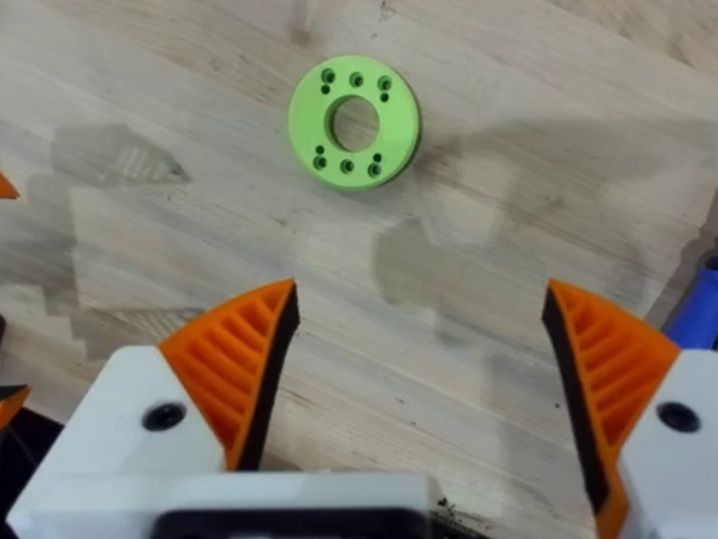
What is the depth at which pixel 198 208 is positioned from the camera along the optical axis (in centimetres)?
41.5

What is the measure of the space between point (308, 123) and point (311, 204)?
0.195 feet

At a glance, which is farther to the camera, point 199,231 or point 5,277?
point 5,277

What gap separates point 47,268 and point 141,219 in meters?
0.093

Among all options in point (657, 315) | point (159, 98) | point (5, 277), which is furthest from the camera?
point (5, 277)

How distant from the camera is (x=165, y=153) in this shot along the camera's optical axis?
16.14 inches

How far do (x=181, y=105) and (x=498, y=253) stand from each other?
24.8cm

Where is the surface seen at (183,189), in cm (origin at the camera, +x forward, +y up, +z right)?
(41.4, 5.9, -12.8)

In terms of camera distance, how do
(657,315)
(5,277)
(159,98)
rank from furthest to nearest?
(5,277) > (159,98) > (657,315)

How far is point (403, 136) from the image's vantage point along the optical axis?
355 millimetres

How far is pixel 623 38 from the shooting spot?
0.332 meters

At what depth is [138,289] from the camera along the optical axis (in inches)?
17.32

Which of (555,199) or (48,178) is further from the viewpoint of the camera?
(48,178)

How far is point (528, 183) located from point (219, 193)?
0.221 meters

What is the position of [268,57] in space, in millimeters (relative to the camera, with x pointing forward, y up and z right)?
(380, 145, -61)

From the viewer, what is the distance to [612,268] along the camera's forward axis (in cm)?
36.6

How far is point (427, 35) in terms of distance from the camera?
1.167 feet

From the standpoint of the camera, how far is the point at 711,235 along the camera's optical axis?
348 millimetres

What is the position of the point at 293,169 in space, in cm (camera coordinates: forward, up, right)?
(39.4, 7.1, -4.6)

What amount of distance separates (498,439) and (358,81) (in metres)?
0.280

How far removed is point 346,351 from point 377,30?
0.750 feet

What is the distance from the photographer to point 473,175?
37.0 centimetres
